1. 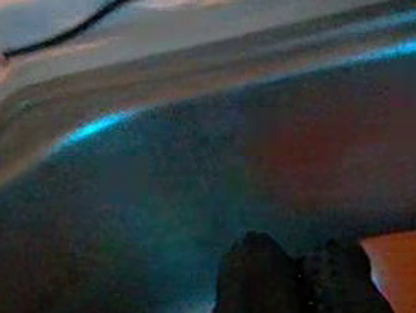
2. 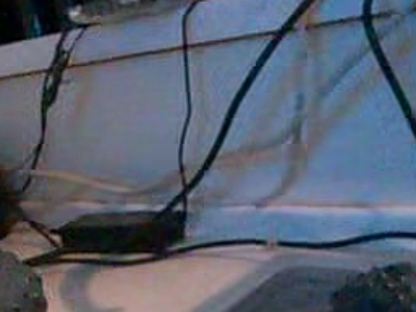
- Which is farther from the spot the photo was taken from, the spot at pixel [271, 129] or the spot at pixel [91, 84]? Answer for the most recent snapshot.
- the spot at pixel [91, 84]
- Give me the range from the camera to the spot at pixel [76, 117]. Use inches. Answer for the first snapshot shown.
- about 14 inches
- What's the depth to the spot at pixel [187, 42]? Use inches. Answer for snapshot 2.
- about 25 inches
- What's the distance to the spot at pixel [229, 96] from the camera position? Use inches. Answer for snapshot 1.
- about 12 inches
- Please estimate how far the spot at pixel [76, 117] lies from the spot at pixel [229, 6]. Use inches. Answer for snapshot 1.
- about 4 inches
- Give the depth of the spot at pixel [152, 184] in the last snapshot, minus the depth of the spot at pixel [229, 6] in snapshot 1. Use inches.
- 14 inches
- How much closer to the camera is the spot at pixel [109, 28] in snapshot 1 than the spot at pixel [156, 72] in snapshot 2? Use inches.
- 10 inches
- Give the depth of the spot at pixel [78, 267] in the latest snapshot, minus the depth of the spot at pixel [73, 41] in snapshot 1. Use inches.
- 9 inches
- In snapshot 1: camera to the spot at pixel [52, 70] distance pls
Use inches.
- about 16 inches
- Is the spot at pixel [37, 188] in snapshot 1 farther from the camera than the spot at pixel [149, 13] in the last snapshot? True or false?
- false
